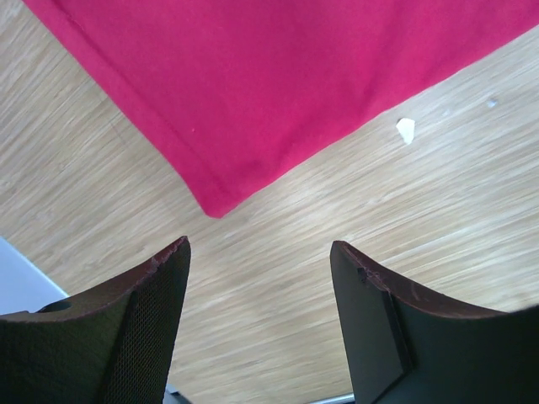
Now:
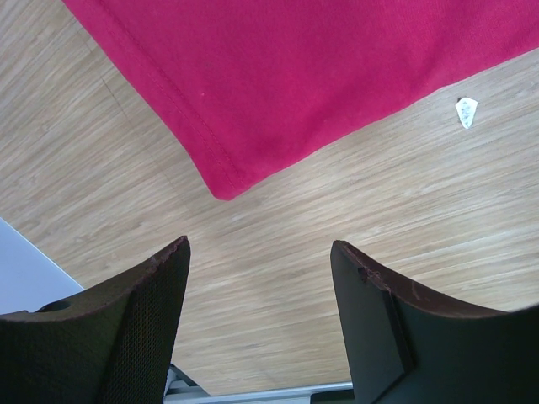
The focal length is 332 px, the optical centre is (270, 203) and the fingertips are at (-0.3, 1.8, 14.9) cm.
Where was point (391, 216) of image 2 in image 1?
[361, 224]
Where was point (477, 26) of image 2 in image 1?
[399, 64]
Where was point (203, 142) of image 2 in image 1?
[195, 169]
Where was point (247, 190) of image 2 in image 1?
[235, 208]
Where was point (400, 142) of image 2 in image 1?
[358, 159]
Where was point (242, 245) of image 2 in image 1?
[234, 260]
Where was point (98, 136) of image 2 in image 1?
[107, 171]
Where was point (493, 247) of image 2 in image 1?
[452, 245]
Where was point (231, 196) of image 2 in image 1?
[221, 214]
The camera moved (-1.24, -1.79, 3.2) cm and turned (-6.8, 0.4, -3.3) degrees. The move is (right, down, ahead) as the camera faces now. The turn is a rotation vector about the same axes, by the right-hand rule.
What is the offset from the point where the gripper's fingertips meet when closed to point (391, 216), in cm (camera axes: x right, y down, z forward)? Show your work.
Same point in image 1: (361, 224)
Lens distortion: small
With the camera's turn undone = (361, 224) rotated by (6.8, -0.4, 3.3) degrees = (358, 190)
Parallax in x = 358 - 391 = -33 px
Pixels from centre = 358 - 270 = 88 px
Depth = (focal length × move right - pixels from centre × move ahead) / parallax = (332 × (-1.24) - 88 × 3.2) / (-33) = (-411.68 - 281.6) / (-33) = -693.28 / (-33) = 21.0 cm
Right of the camera = (x - centre x) × depth / focal length = (391 - 270) × 21.0 / 332 = 7.7 cm
Down from the camera = (y - centre y) × depth / focal length = (216 - 203) × 21.0 / 332 = 0.8 cm
From the fingertips = (right, down, depth) - fingertips = (7.7, 0.8, 21.0) - (-0.3, 1.8, 14.9) = (8.0, -1.0, 6.1) cm
If I closed now, would that point be between the fingertips? no
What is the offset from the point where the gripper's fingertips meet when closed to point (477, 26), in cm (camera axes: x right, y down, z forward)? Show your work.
Same point in image 1: (399, 64)
Lens distortion: small
With the camera's turn undone = (399, 64) rotated by (6.8, -0.4, 3.3) degrees = (413, 24)
Parallax in x = 413 - 477 = -64 px
Pixels from centre = 413 - 270 = 143 px
Depth = (focal length × move right - pixels from centre × move ahead) / parallax = (332 × (-1.24) - 143 × 3.2) / (-64) = (-411.68 - 457.6) / (-64) = -869.28 / (-64) = 13.6 cm
Right of the camera ≈ 8.6 cm
Down from the camera ≈ -7.4 cm
From the fingertips = (right, down, depth) - fingertips = (8.6, -7.4, 13.6) - (-0.3, 1.8, 14.9) = (8.9, -9.2, -1.3) cm
If I closed now, would that point be between the fingertips? no
